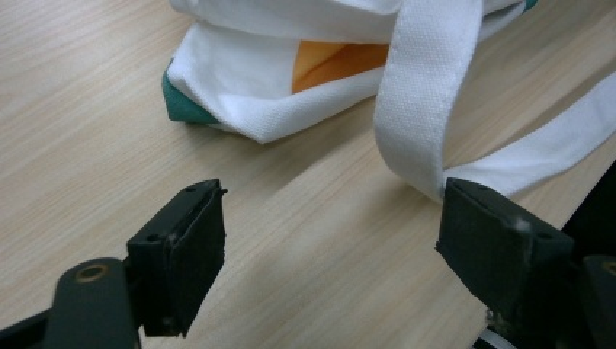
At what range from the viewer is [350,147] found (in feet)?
0.508

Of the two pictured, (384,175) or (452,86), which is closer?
(452,86)

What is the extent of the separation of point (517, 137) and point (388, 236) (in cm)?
8.6

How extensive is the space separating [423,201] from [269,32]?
107 millimetres

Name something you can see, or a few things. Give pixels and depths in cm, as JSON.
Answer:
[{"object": "bag", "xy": [240, 80], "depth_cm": 15.7}]

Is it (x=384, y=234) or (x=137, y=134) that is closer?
(x=384, y=234)

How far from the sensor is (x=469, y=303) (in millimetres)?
123

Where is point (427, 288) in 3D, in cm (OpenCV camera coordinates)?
(4.8, 4.5, 12.6)

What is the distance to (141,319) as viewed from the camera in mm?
68

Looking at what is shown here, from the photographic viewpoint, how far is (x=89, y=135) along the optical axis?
0.160 metres

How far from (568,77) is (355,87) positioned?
0.127 m

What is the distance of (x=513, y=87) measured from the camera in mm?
170

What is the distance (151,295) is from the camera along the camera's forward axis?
66mm

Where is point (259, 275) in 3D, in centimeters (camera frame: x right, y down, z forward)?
(-2.0, 4.1, 12.8)

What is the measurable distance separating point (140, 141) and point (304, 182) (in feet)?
0.282

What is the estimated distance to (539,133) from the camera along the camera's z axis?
156 mm

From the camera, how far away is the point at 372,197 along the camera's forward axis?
144mm

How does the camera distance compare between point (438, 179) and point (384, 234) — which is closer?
point (438, 179)
